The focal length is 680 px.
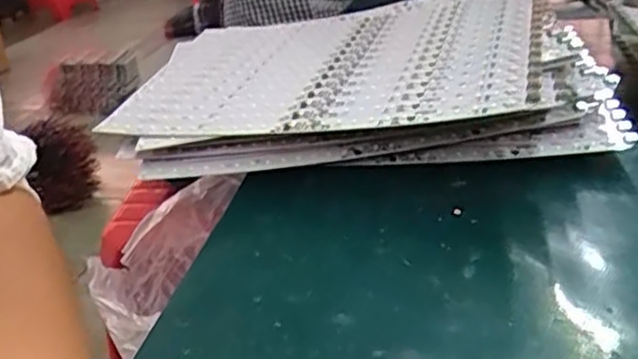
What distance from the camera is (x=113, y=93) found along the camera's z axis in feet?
9.270

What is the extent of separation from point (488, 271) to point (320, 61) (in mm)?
247

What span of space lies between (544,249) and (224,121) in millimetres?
213

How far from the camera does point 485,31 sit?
498 millimetres

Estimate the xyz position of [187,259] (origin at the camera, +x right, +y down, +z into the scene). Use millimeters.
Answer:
(-135, 83, 690)

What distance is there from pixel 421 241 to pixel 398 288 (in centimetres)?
4.3

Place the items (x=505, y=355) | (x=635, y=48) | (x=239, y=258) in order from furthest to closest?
(x=635, y=48) > (x=239, y=258) > (x=505, y=355)

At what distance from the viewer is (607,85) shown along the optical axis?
458 mm

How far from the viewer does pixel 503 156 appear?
1.415ft

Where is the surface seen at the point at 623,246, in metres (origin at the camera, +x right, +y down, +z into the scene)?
(0.152, 0.033, 0.346)

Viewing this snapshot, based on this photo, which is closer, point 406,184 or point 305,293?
point 305,293

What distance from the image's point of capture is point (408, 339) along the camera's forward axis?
0.967ft

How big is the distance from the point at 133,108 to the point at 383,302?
25.4 cm

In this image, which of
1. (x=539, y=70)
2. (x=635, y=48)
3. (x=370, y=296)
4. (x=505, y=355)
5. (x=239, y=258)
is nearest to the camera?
(x=505, y=355)

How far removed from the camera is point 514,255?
13.54 inches

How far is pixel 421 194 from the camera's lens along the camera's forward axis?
41.7 centimetres

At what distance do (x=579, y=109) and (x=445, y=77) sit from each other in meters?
0.088

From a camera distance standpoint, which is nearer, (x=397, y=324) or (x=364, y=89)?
(x=397, y=324)

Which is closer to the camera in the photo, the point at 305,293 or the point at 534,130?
the point at 305,293

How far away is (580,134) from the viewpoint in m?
0.431

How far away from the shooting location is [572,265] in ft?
1.083

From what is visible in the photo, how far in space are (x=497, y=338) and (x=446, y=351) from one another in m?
0.023

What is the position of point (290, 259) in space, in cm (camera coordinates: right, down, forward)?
(-1.5, 4.3, 36.1)
